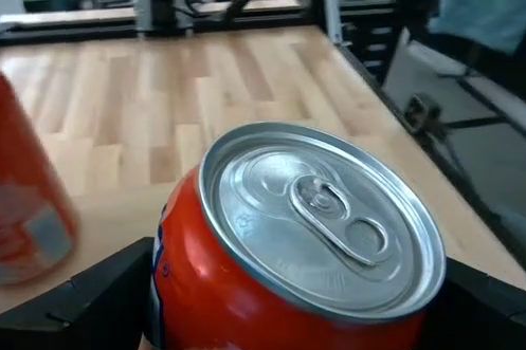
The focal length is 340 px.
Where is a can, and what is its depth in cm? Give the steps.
Location: (300, 257)
Edge pixels: (155, 242), (444, 271)
Apparent size = sqrt((444 - 155)^2 + (271 - 242)^2) = 290 px
Actual size ≈ 6.7 cm
Distance from the camera = focal length * actual size / apparent size = 340 * 6.7 / 290 = 7.9 cm
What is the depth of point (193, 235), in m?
0.074
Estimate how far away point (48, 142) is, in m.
0.520
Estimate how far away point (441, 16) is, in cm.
214.7
